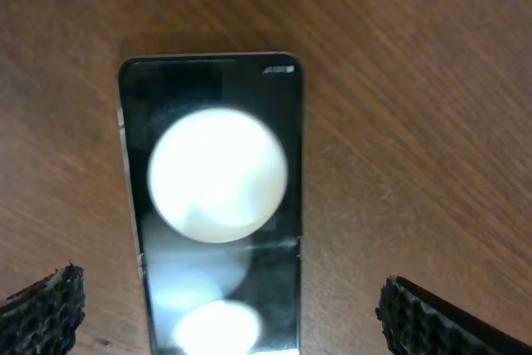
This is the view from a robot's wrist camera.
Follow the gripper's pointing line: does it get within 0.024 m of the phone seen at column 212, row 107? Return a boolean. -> false
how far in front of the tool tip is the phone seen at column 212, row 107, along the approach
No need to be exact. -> 5 cm
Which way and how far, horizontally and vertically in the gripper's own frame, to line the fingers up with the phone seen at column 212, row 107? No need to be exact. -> 1 cm to the left and 4 cm up
